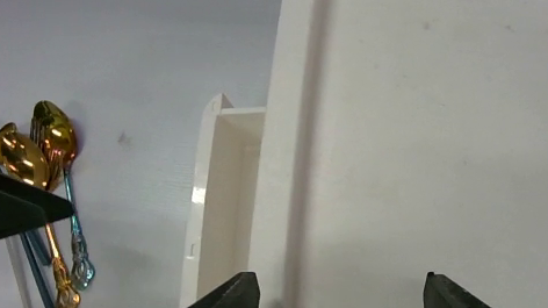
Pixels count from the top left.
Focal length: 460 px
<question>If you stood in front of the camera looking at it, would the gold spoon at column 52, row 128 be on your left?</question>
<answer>no</answer>
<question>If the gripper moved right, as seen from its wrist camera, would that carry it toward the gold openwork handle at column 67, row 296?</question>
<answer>no</answer>
